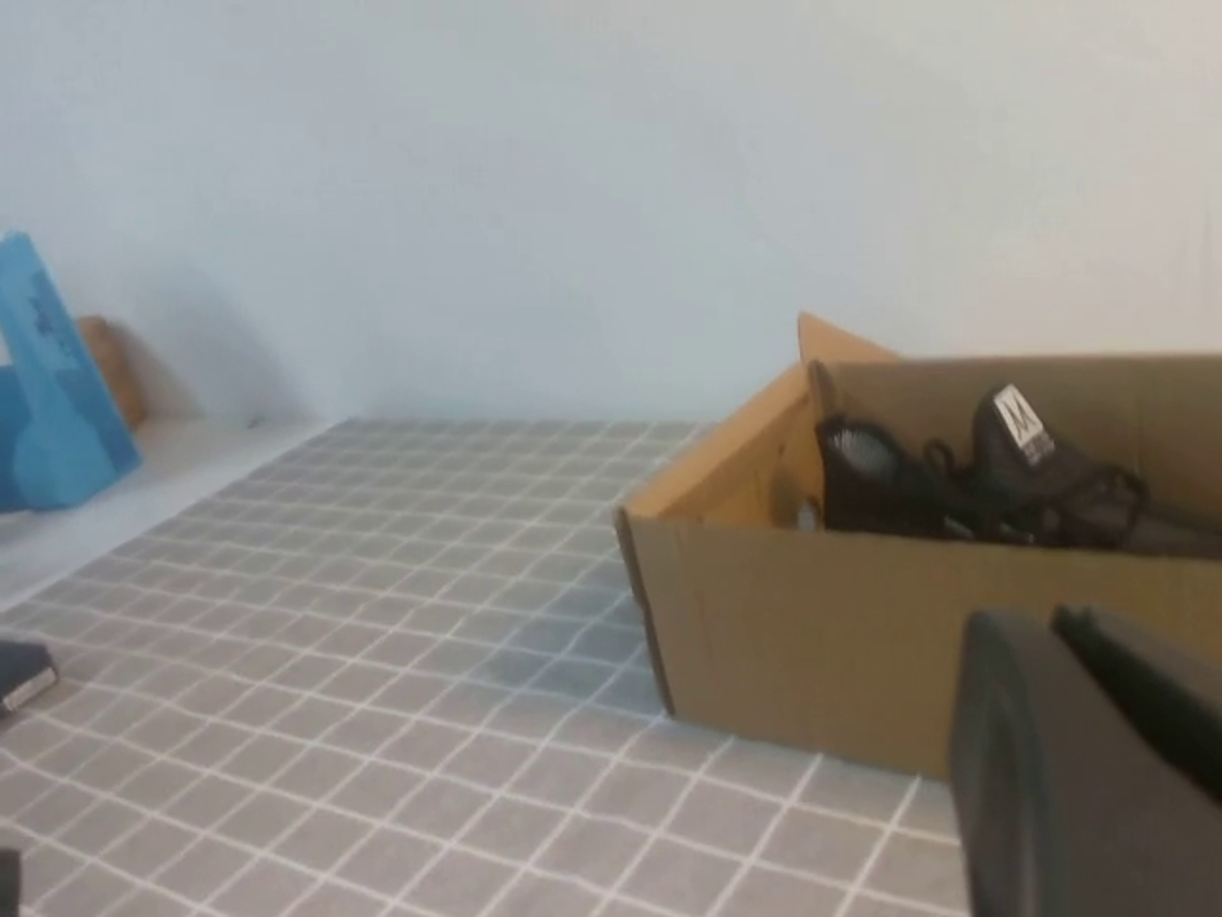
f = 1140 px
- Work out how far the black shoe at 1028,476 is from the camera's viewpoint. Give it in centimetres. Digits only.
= 56.1
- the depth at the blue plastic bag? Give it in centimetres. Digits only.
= 127.1
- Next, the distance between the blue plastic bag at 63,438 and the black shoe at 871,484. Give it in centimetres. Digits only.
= 97.8
